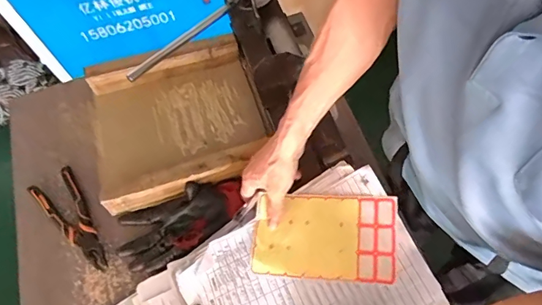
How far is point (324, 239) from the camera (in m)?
0.579
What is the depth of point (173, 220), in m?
0.628
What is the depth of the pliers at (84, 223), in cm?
66.7
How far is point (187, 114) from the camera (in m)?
0.682
